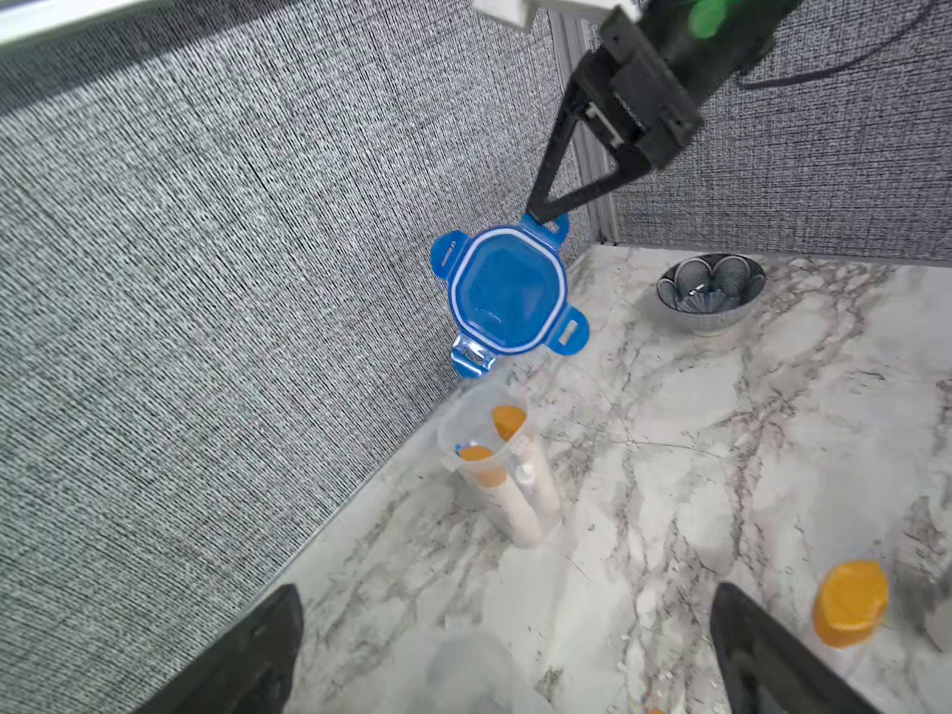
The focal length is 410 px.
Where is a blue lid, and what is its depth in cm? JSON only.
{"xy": [501, 269], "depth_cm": 28.1}
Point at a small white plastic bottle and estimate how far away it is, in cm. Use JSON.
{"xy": [850, 604], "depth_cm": 19.1}
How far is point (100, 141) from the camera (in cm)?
32.1
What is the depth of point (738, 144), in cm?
57.1
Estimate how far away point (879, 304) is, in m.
0.442
